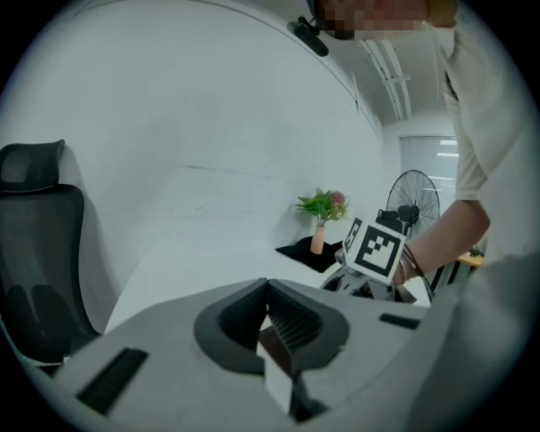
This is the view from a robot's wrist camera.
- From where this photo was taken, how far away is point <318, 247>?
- ~57 centimeters.
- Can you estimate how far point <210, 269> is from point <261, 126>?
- ~56 centimeters.
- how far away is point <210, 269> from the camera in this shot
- ~35 centimeters.
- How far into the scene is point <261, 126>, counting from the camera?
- ~46 centimeters.
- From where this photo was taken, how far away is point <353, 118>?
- ~90 centimeters.
